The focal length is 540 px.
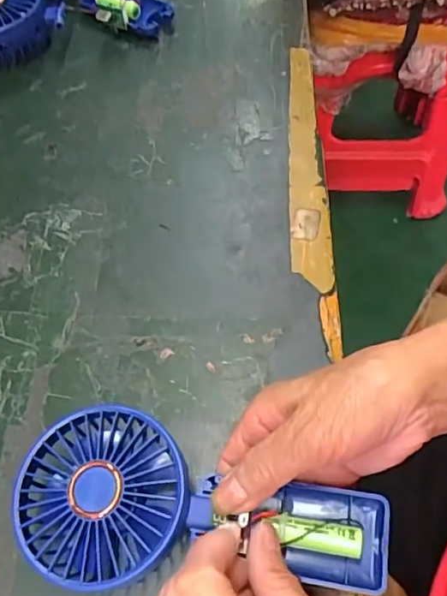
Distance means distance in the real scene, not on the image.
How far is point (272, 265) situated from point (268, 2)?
29.0 cm

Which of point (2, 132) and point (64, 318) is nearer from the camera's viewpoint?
point (64, 318)

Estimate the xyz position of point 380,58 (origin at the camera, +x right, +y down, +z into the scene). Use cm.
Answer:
(27.6, -42.0, 96.6)

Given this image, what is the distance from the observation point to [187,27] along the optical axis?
20.11 inches

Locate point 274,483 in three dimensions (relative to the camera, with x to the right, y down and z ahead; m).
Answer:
(0.024, 0.087, 0.255)

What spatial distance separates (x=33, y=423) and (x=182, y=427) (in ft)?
0.303

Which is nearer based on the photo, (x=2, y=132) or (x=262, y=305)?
(x=262, y=305)

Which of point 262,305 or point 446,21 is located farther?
point 446,21

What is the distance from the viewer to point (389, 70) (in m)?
1.011

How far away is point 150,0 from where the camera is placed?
1.660 ft

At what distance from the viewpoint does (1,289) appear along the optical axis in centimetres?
38.0

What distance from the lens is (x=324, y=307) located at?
362mm

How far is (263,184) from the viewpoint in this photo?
415mm

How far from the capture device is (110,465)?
27.1 cm

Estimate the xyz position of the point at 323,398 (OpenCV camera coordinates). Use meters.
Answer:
(0.046, 0.047, 0.253)

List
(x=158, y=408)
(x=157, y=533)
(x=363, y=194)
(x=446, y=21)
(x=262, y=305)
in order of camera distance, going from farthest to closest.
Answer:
(x=363, y=194), (x=446, y=21), (x=262, y=305), (x=158, y=408), (x=157, y=533)

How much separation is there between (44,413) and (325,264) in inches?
8.22

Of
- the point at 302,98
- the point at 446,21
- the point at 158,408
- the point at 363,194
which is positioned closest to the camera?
the point at 158,408

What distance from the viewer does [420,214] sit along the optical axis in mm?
1233

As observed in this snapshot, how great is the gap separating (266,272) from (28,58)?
31.5cm

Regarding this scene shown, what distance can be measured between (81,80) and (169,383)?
297 millimetres

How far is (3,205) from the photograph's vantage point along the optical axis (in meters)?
0.418

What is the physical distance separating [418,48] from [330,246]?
27.30 inches
